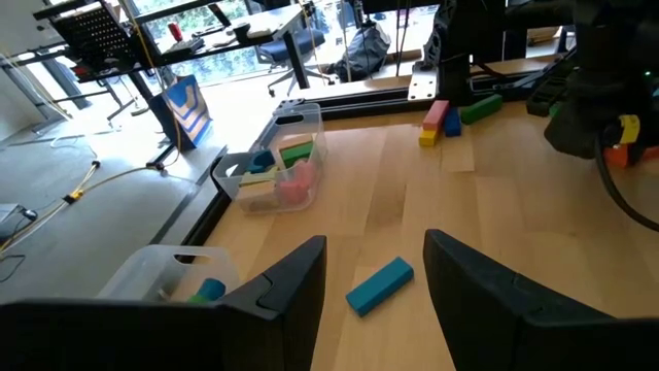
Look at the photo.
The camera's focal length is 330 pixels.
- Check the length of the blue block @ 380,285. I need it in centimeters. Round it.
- about 8 centimeters
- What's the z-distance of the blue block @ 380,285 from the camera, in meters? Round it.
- about 0.35 meters
